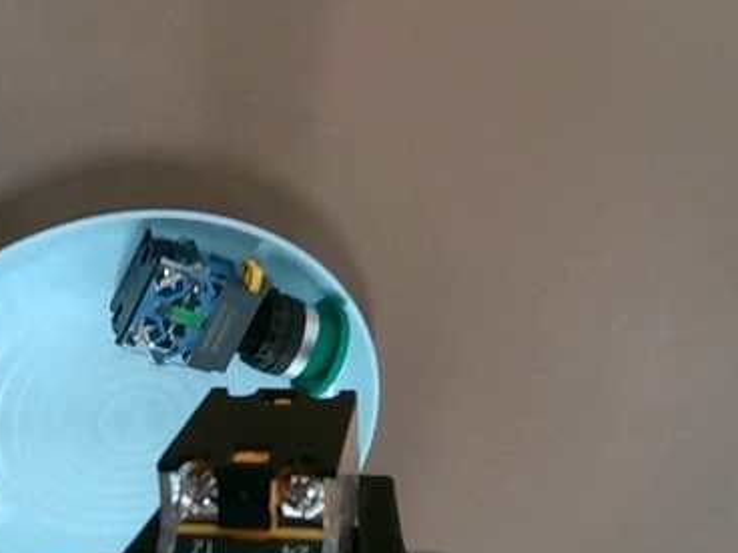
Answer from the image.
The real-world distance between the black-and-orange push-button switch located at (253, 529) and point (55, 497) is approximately 0.206 meters.
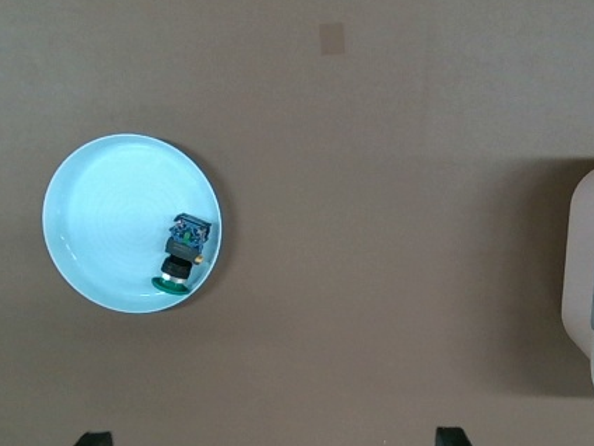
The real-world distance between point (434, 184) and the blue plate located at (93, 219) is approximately 0.358 meters.
